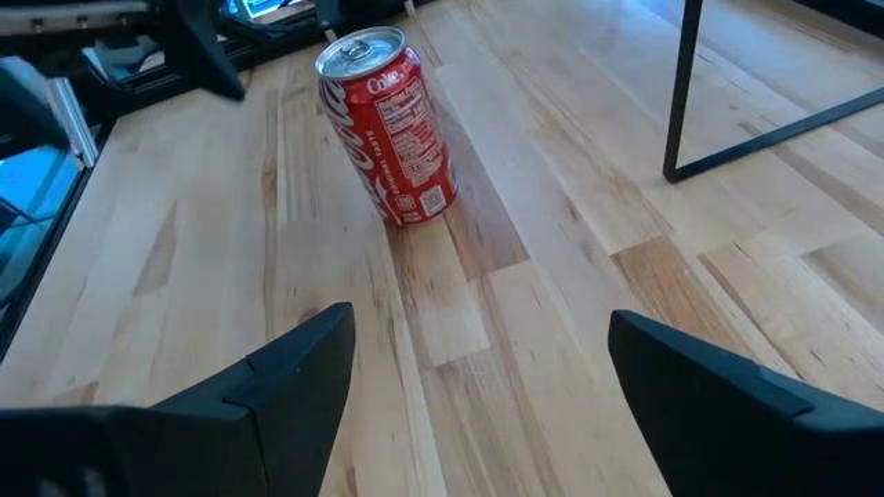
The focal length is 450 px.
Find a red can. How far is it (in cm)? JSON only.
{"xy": [376, 98], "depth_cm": 25.1}
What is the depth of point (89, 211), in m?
0.457
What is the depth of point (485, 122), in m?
0.396
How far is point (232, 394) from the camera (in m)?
0.062
